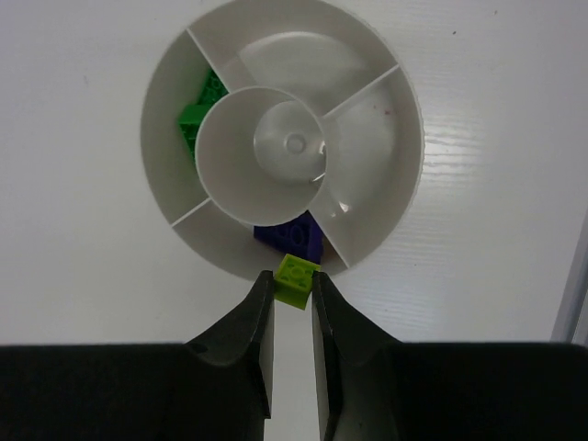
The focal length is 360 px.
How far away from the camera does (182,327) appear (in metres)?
0.337

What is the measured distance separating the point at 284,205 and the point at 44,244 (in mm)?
271

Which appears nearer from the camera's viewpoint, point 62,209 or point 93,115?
point 93,115

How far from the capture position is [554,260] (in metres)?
0.269

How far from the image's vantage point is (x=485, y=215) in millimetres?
267

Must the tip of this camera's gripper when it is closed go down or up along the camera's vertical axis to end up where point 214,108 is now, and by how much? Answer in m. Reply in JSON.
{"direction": "up", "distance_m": 0.072}

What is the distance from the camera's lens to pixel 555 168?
0.823 feet

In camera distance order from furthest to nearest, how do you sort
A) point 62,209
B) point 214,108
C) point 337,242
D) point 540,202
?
point 62,209, point 540,202, point 337,242, point 214,108

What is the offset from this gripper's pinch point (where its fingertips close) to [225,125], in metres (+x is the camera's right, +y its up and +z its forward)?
(-0.035, 0.072, 0.033)

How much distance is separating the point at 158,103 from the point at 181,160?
0.039m

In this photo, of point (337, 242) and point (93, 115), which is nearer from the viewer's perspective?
point (337, 242)

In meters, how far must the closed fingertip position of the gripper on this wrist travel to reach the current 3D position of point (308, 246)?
0.070

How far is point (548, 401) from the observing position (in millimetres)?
31

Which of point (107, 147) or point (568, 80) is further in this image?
point (107, 147)

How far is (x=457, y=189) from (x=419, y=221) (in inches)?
1.42

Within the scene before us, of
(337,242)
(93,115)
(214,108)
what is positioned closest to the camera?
(214,108)

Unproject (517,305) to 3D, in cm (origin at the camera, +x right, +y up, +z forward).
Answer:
(17.1, -6.4, 28.3)

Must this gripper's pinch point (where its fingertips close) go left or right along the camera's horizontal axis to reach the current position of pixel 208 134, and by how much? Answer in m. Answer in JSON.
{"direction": "left", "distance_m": 0.040}

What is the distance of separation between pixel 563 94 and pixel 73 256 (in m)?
0.414

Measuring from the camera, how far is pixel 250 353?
0.226 feet

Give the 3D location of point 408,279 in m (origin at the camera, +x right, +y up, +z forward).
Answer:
(0.086, -0.044, 0.290)

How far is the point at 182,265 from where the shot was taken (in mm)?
318

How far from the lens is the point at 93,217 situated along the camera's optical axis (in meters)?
0.318

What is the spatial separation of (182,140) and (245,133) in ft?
0.134

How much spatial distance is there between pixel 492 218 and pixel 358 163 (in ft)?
0.363

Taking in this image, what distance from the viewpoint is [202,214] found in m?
0.231

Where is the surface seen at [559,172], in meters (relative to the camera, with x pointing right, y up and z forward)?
(0.181, 0.037, 0.251)
